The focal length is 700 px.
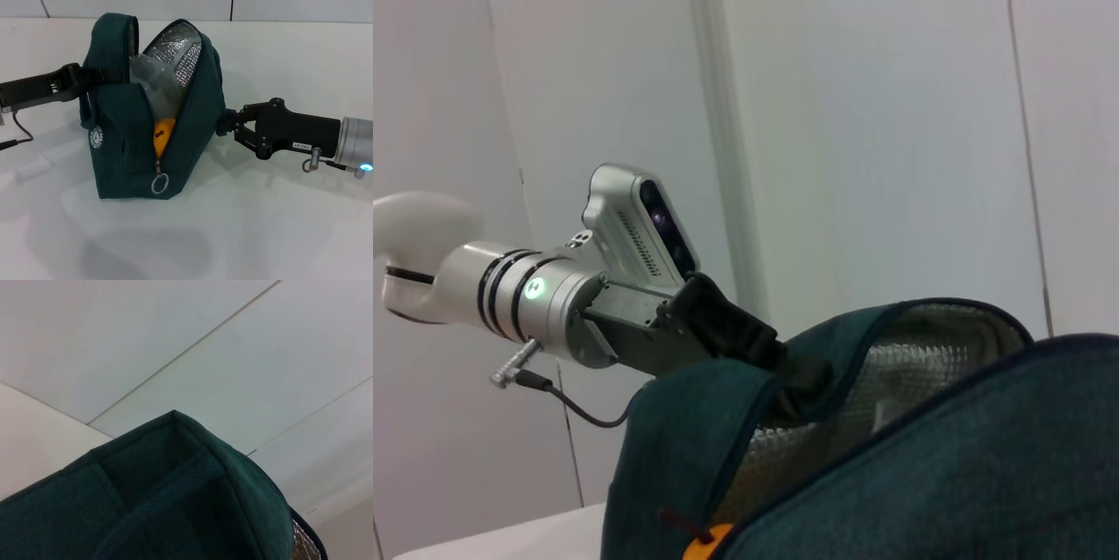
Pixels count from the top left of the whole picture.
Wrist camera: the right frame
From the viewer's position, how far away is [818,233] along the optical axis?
1.02 m

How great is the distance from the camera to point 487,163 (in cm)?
136.9

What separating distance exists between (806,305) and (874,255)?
0.28 m

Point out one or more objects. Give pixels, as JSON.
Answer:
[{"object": "bag", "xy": [933, 466]}]

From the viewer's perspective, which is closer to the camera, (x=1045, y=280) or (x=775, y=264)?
(x=1045, y=280)

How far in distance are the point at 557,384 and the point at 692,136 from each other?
0.57m

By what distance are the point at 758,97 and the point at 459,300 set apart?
797 mm

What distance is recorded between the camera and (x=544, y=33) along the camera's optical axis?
134.6 centimetres

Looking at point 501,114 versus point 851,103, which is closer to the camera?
point 851,103

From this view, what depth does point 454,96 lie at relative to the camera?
4.434 ft

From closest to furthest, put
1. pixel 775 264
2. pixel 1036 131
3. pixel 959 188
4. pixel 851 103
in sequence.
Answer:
pixel 1036 131 < pixel 959 188 < pixel 851 103 < pixel 775 264

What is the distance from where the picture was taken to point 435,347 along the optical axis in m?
1.39

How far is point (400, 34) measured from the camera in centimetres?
132.8

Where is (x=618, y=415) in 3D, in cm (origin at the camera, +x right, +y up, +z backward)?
(-28.0, -27.2, -146.3)

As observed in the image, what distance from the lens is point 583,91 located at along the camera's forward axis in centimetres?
135.8

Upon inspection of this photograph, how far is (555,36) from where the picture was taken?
1.35 meters

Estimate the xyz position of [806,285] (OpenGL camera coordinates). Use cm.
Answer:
(8.4, -0.4, -110.8)

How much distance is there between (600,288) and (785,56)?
2.292 ft
